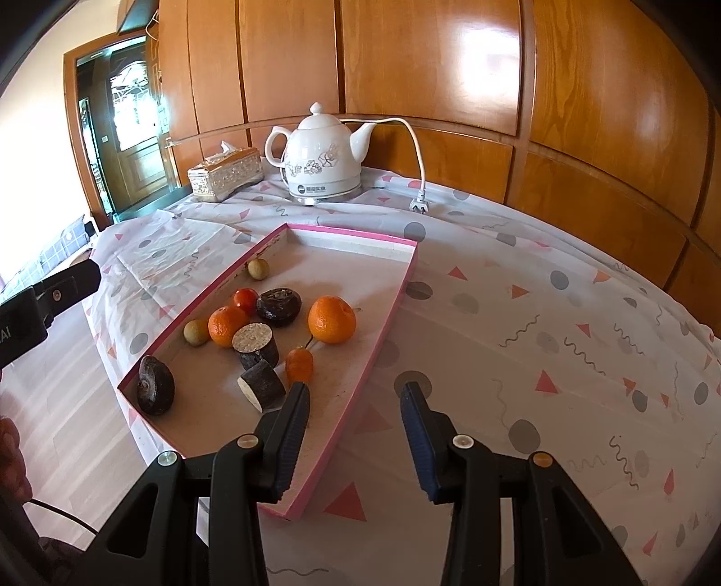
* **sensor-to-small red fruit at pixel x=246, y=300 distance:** 258 millimeters
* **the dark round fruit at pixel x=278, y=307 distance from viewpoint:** 248 millimeters
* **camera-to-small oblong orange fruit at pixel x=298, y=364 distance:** 205 millimeters
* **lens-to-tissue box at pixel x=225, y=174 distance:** 557 millimeters
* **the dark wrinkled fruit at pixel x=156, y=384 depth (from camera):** 174 millimeters
